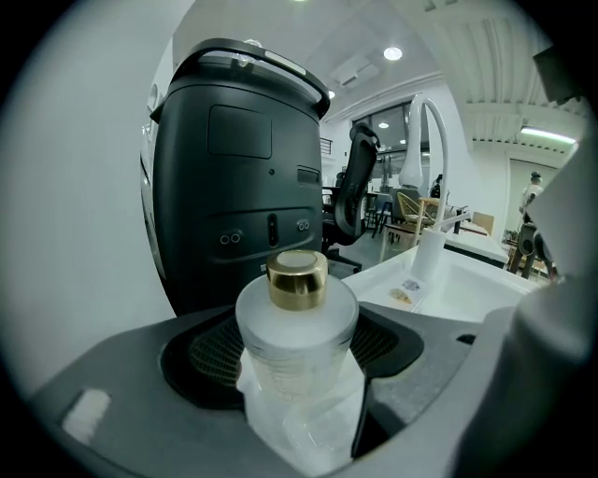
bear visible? no
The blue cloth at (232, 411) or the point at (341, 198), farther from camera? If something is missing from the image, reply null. null
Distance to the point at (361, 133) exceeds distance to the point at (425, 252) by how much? roughly 41.0 centimetres
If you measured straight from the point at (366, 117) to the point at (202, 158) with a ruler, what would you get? roughly 687.4 centimetres
